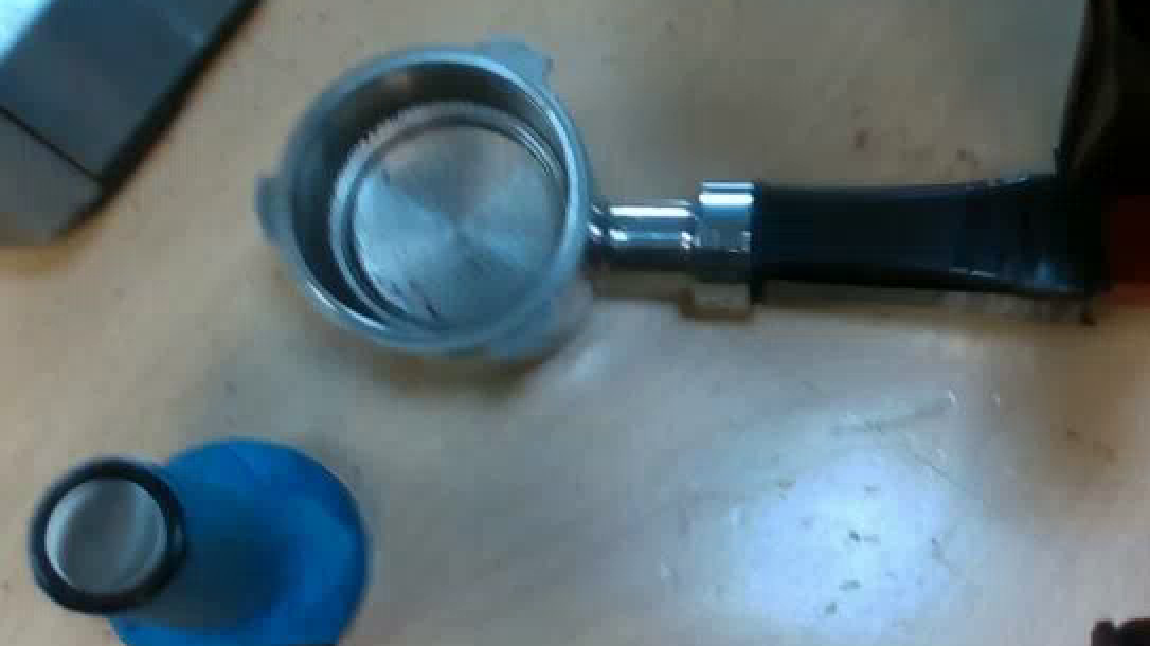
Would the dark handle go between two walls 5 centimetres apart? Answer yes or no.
Yes.
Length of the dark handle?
I'd say 6.9 centimetres.
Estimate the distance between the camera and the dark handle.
About 25.9 centimetres from the camera.
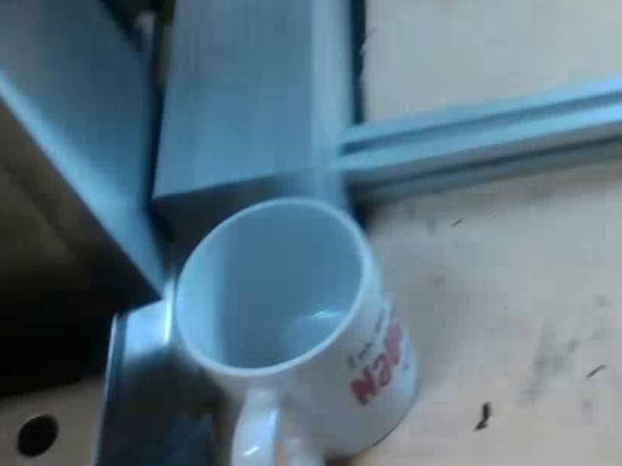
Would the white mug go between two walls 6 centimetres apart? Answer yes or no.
No.
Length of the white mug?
I'd say 11.6 centimetres.
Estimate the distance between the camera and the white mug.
About 42.7 centimetres from the camera.
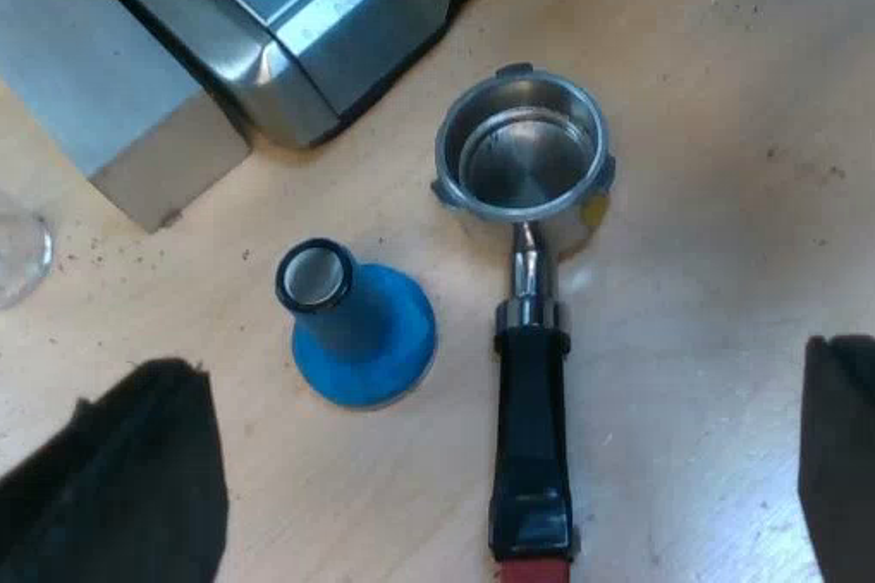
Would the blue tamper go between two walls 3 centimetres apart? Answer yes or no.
No.
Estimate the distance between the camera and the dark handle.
About 31.6 centimetres from the camera.
